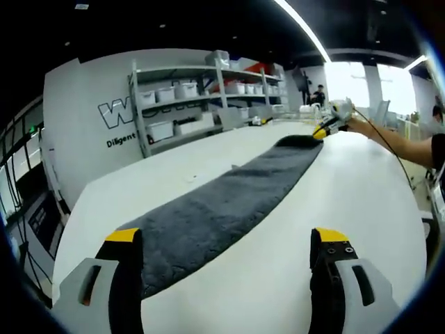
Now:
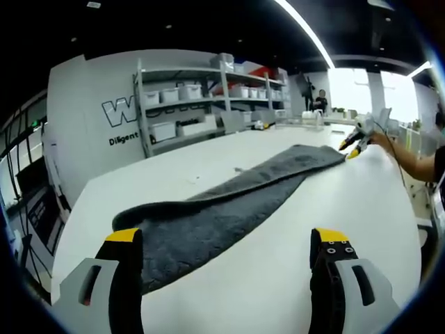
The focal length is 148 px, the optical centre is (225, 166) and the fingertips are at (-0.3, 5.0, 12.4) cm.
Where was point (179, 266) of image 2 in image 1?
[174, 271]
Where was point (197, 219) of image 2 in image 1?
[192, 220]
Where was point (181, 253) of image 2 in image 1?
[175, 257]
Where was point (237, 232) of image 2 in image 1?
[233, 233]
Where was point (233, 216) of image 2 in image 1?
[229, 215]
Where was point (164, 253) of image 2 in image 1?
[159, 258]
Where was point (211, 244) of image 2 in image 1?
[206, 247]
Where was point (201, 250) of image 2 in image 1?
[196, 254]
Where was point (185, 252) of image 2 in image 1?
[180, 257]
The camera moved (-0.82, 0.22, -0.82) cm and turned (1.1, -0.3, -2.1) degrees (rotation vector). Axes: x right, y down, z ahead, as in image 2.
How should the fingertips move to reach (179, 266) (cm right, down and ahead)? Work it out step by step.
Match in image 1: (174, 271)
Lens distortion: too large to triangulate
Depth by eye ≈ 15.1 cm
Right of the camera ≈ -5.9 cm
Down from the camera ≈ 12.8 cm
From the fingertips = (right, down, depth) - fingertips = (-5.9, 12.8, 15.1) - (-0.3, 5.0, 12.4) = (-5.6, 7.8, 2.7) cm
Between the fingers? no
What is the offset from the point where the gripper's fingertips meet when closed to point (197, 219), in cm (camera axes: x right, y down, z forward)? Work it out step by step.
Match in image 1: (192, 220)
Lens distortion: small
Corrected for the turn = (192, 220) rotated by (-1.1, 0.3, 2.1) degrees = (191, 222)
Disparity in x = 191 - 197 = -6 px, too small to triangulate
Depth by eye ≈ 24.4 cm
Right of the camera ≈ -5.0 cm
Down from the camera ≈ 9.2 cm
From the fingertips = (right, down, depth) - fingertips = (-5.0, 9.2, 24.4) - (-0.3, 5.0, 12.4) = (-4.7, 4.2, 12.0) cm
Between the fingers? no
